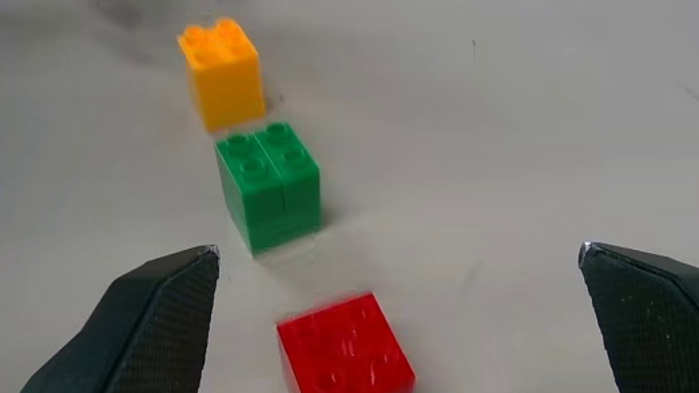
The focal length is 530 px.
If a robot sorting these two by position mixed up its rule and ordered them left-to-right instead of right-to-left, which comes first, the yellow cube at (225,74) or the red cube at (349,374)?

The yellow cube.

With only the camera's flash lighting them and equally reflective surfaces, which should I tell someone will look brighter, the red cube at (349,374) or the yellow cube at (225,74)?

The red cube.

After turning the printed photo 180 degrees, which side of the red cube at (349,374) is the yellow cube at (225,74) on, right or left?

Right.

